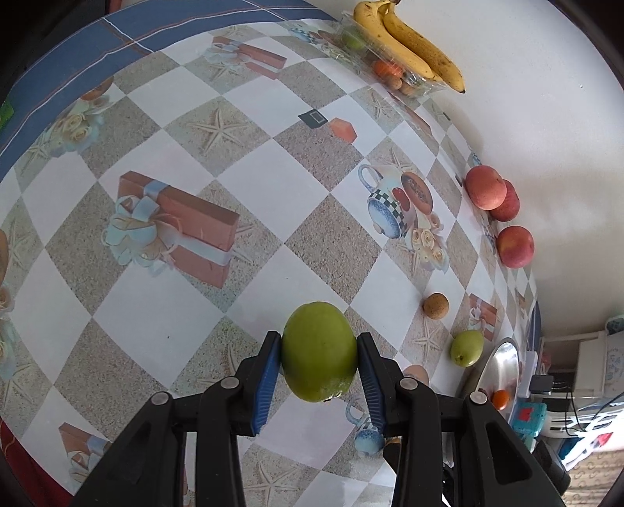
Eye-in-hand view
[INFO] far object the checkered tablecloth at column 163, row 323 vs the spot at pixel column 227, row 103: The spot at pixel column 227, row 103.
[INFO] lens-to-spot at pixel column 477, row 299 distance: 269 mm.
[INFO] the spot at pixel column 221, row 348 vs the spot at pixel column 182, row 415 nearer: The spot at pixel column 182, row 415.
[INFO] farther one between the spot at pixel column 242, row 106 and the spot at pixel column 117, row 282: The spot at pixel column 242, row 106.
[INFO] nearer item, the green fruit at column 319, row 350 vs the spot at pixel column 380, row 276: The green fruit at column 319, row 350.
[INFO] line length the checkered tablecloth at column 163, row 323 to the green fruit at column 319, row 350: 94 mm.
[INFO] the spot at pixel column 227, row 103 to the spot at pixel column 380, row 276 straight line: 199 mm.
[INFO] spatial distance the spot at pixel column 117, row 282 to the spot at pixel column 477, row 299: 375 mm.
